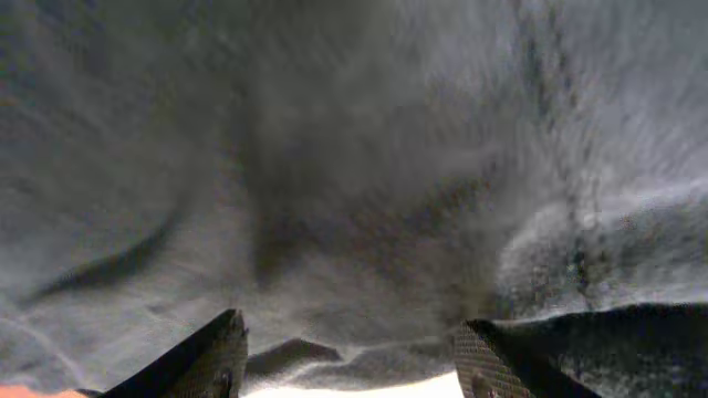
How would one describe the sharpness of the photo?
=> The photo is rather blurry, with little fine detail visible.
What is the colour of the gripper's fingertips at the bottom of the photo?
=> Black
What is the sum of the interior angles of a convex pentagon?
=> The interior angles of a convex pentagon sum to 540 degrees.
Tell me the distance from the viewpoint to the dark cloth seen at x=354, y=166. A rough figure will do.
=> Looks like 7 cm.
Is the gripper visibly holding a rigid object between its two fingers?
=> No, there is no rigid object visible between the two fingers.
